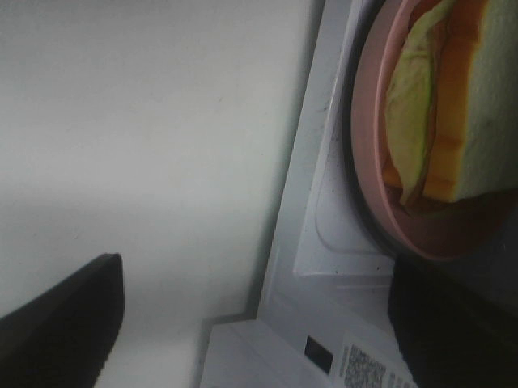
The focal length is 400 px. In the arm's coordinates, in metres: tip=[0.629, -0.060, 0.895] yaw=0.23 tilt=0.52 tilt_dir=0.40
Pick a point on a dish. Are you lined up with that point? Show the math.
Dish: at (369, 170)
Where the gripper would land: (131, 170)
Gap right in the image ≈ 0.125 m
Gap up in the image ≈ 0.002 m
Image right, in the arm's axes = (cos(yaw), sin(yaw)) = (cos(0.23), sin(0.23)) = (0.974, 0.228)
Image up, in the arm's axes = (-sin(yaw), cos(yaw)) = (-0.228, 0.974)
Move = gap right × image right + gap up × image up = 0.125 × (0.974, 0.228) + 0.002 × (-0.228, 0.974) = (0.121, 0.030) m
New position = tip + move = (0.629, -0.060) + (0.121, 0.030) = (0.750, -0.030) m
Length of the move = √(0.121² + 0.030²) = 0.125 m
Lined up (within 0.02 m)? 0.125 ≥ 0.02, so no
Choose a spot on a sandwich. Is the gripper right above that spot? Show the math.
Sandwich: at (457, 97)
Where the gripper would land: (131, 170)
Gap right in the image ≈ 0.195 m
Gap up in the image ≈ 0.043 m
Image right, in the arm's axes = (cos(yaw), sin(yaw)) = (cos(0.23), sin(0.23)) = (0.974, 0.228)
Image up, in the arm's axes = (-sin(yaw), cos(yaw)) = (-0.228, 0.974)
Move = gap right × image right + gap up × image up = 0.195 × (0.974, 0.228) + 0.043 × (-0.228, 0.974) = (0.180, 0.086) m
New position = tip + move = (0.629, -0.060) + (0.180, 0.086) = (0.809, 0.026) m
Length of the move = √(0.180² + 0.086²) = 0.199 m
Lined up (within 0.02 m)? 0.199 ≥ 0.02, so no
